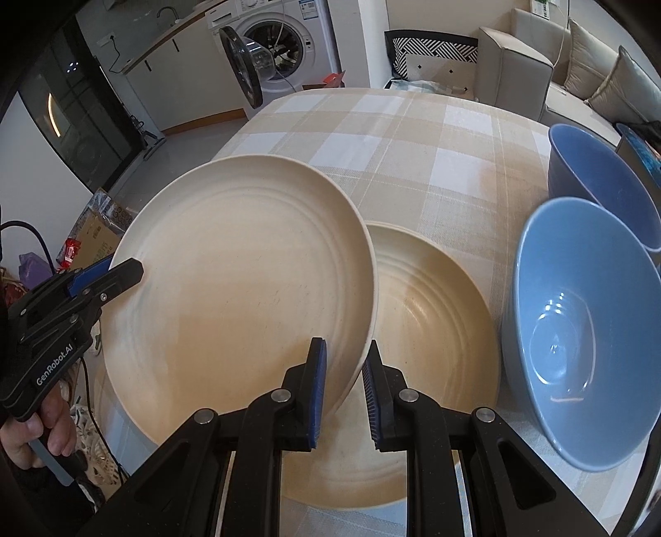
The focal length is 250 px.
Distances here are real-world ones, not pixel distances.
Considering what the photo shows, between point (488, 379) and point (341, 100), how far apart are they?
45.2cm

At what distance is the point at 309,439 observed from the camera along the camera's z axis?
0.064 meters

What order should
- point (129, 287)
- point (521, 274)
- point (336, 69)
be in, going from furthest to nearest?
1. point (336, 69)
2. point (129, 287)
3. point (521, 274)

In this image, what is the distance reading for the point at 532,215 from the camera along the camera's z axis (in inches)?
4.24

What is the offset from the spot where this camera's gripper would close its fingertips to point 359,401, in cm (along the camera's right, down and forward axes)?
(1.1, 4.1, 2.8)

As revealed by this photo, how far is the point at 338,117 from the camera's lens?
0.327 metres

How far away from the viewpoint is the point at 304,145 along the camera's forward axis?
30.4 centimetres

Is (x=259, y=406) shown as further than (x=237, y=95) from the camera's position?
No

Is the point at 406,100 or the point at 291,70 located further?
the point at 291,70

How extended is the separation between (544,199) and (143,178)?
7.135 feet

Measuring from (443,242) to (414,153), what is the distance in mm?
133

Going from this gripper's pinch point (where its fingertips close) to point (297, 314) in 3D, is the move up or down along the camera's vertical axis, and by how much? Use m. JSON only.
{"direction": "up", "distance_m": 0.020}

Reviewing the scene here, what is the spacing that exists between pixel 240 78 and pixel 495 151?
1.298m

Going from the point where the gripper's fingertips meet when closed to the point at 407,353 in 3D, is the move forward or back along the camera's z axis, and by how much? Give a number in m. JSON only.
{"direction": "forward", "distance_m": 0.039}

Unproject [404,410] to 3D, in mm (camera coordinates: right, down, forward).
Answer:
(20, 40, 73)

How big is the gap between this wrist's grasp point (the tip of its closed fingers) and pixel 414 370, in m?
0.063

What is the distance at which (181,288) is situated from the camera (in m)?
0.151

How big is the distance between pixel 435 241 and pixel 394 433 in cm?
18.0

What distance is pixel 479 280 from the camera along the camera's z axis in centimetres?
18.9

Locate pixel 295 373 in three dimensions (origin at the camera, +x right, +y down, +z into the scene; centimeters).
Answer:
(-1.8, 3.5, 9.5)

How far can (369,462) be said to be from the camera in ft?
0.438

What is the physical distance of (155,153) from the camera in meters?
1.502

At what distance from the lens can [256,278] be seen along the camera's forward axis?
0.147 meters

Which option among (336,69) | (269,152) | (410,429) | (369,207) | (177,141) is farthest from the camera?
(177,141)

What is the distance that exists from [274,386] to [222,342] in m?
0.042

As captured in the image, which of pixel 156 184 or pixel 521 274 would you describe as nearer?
pixel 521 274

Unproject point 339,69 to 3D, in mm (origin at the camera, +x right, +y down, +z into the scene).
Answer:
(-12, -1001, 855)
